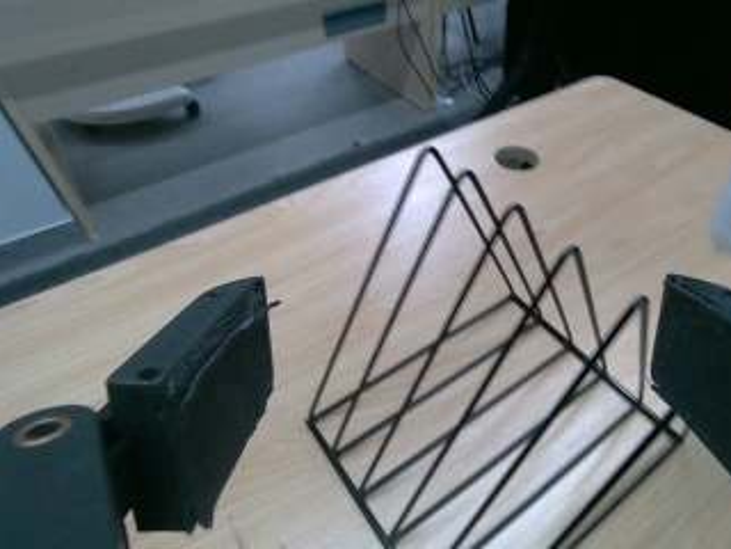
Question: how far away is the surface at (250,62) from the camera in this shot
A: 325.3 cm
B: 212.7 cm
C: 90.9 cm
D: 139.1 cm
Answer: D

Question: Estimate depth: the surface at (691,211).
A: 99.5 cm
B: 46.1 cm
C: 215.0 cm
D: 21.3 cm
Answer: B

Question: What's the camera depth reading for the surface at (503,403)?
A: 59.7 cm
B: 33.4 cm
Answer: B

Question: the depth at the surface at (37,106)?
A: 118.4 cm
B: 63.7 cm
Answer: A

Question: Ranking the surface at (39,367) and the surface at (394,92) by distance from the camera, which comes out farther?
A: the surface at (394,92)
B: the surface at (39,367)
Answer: A

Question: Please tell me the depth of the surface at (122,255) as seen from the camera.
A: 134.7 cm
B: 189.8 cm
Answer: A

